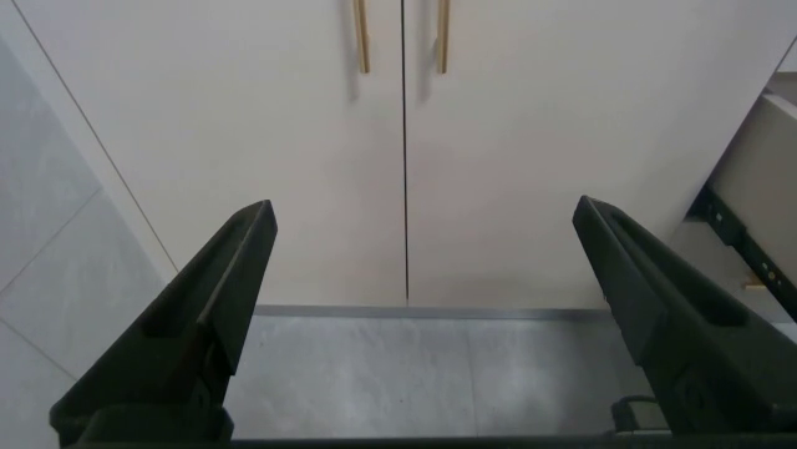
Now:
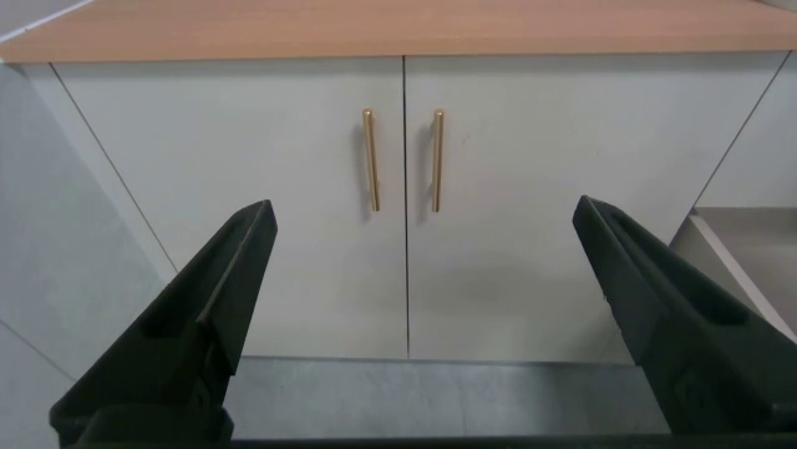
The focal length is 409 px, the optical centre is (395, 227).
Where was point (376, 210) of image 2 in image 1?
[366, 72]
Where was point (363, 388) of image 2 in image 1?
[355, 346]
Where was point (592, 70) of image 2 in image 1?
out of view
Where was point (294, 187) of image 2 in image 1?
[261, 44]
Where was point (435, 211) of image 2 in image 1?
[441, 73]
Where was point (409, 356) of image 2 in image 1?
[408, 303]
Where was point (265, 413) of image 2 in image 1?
[241, 373]
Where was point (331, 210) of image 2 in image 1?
[310, 80]
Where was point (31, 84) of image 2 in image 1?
out of view
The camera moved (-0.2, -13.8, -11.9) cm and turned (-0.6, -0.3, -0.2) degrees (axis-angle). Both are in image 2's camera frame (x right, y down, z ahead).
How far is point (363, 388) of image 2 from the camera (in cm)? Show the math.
In image 1: (355, 346)
Lens distortion: small
Without the rotation = (355, 346) rotated by (0.6, 0.3, 0.2) degrees = (357, 341)
Parallax in y = 341 - 388 = -47 px
Pixels from centre = 341 - 227 = 114 px
Depth = (focal length * move down - pixels from centre * move ahead) / parallax = (409 * (-13.8) - 114 * (-11.9)) / (-47) = (-5644.2 - (-1356.6)) / (-47) = -4287.6 / (-47) = 91.2 cm
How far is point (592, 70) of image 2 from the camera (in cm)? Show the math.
In image 1: out of view, so can't triangulate
Estimated depth: about 41.6 cm
